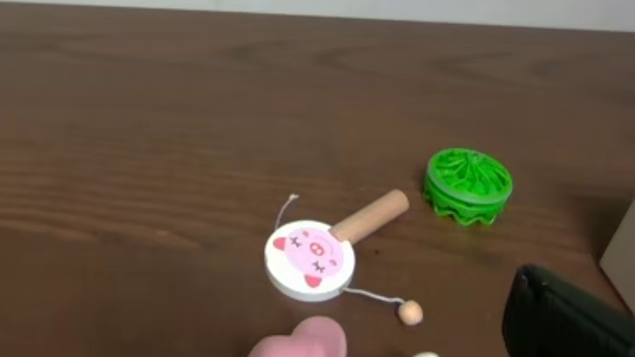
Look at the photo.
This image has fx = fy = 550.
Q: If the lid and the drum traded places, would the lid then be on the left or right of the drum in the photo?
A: left
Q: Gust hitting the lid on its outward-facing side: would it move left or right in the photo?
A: left
